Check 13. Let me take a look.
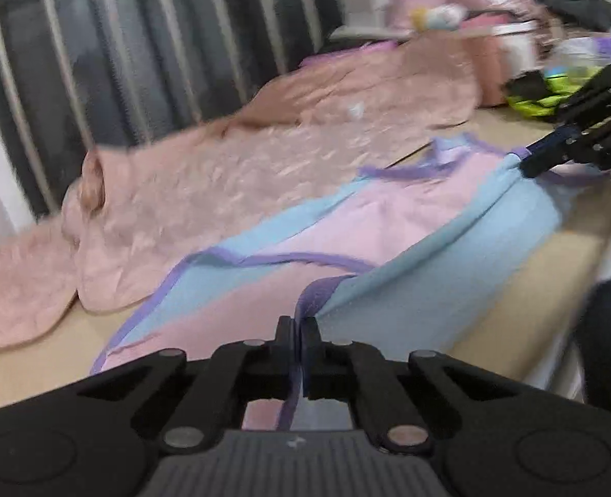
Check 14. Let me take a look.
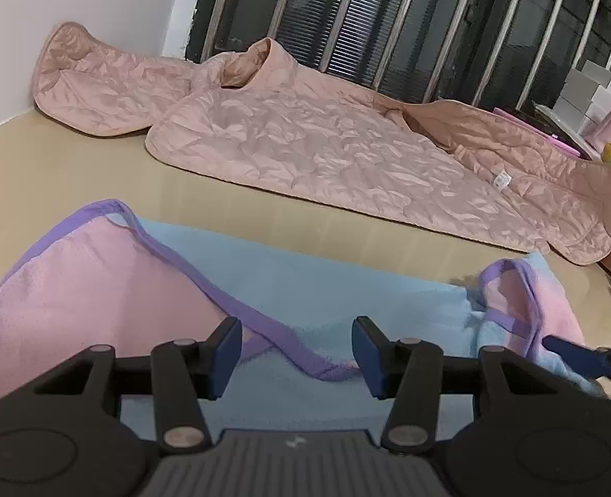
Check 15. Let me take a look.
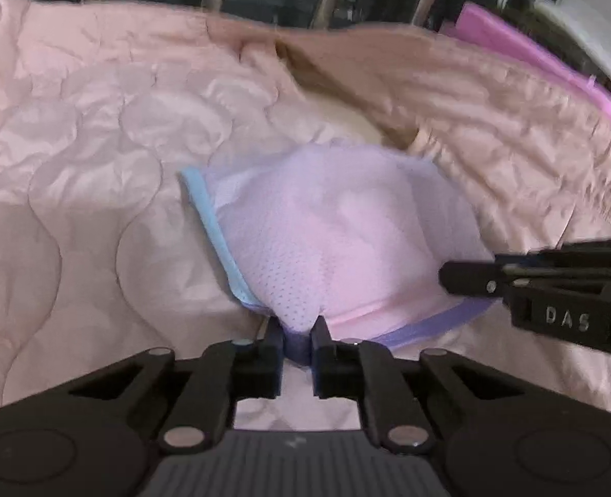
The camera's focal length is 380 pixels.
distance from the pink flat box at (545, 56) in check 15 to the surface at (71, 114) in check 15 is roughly 45.9 cm
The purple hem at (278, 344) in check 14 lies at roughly 19.1 cm from the camera.
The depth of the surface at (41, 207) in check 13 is 75.4 cm.
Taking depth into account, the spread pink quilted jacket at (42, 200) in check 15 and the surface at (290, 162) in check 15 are 14.6 cm apart.
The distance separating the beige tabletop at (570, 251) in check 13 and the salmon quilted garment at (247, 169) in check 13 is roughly 46.1 cm.
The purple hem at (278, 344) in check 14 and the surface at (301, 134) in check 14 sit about 37.1 cm from each other.
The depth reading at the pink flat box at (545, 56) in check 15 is 32.3 cm.
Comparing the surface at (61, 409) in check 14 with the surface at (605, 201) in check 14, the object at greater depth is the surface at (605, 201) in check 14.
